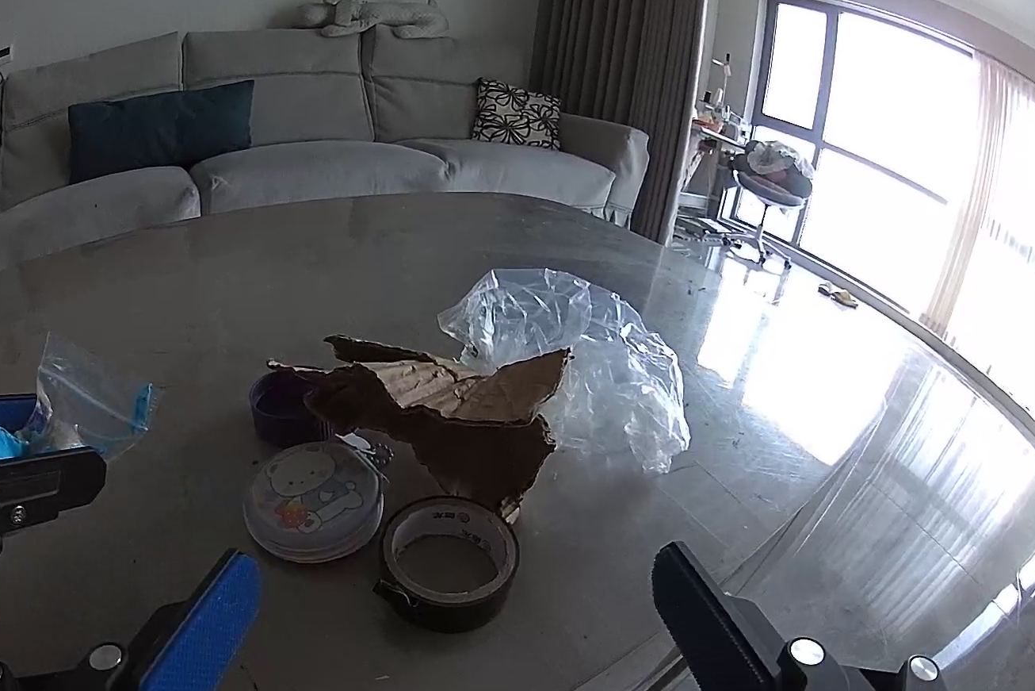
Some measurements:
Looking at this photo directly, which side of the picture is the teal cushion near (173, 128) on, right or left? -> Left
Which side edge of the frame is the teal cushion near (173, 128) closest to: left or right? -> Left
